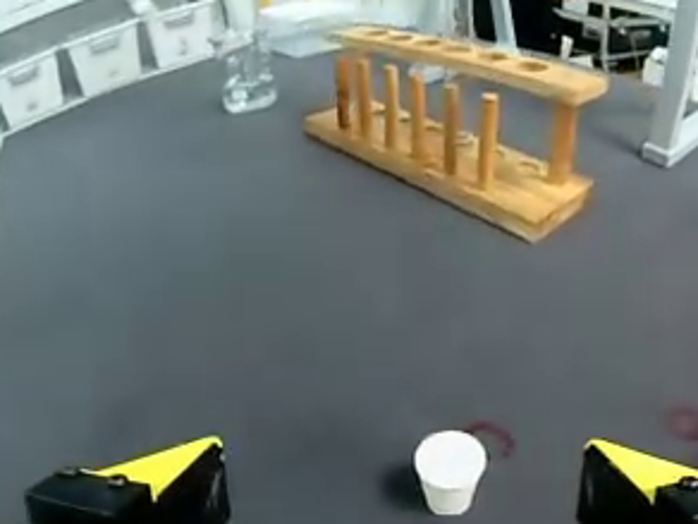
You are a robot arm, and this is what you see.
Question: What's the grasp width for the stopper? Measure in cm. A rough figure will do.
Answer: 2 centimetres

Question: How far off is the stopper from whoever took this picture?
[a] 24 centimetres
[b] 14 centimetres
[c] 9 centimetres
[d] 38 centimetres
Answer: [b] 14 centimetres

